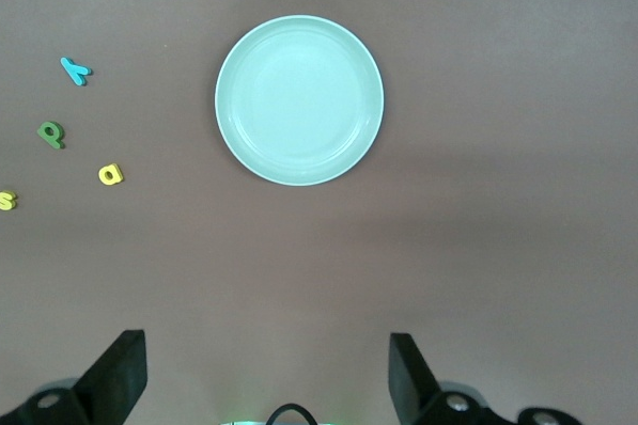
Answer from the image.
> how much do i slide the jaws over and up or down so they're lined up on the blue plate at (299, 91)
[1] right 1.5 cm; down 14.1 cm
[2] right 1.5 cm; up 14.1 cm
[2]
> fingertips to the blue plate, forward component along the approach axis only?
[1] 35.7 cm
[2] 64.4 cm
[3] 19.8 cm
[1]
